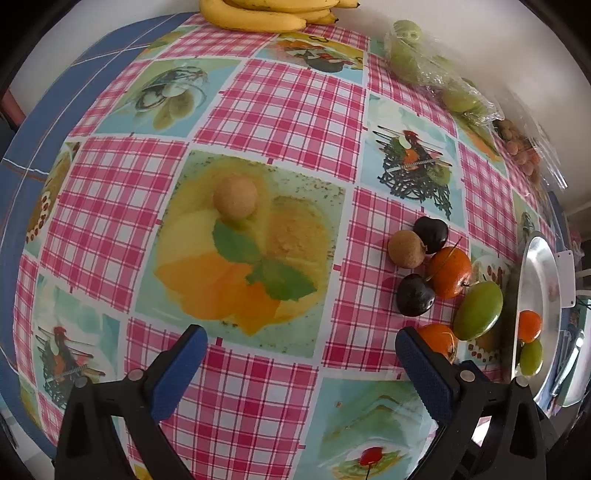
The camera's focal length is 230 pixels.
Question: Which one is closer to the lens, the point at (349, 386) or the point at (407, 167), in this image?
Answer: The point at (349, 386) is nearer the lens.

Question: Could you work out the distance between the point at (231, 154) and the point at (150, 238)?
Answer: roughly 3.1 inches

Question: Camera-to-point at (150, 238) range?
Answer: It's about 4.8 inches away.

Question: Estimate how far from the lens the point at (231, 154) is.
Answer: Estimated at 5.5 inches.

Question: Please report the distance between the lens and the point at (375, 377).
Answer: That's 5.2 inches.

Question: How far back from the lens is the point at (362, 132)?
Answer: Its depth is about 6.5 inches.

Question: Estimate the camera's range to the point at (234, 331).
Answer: Approximately 4.8 inches.

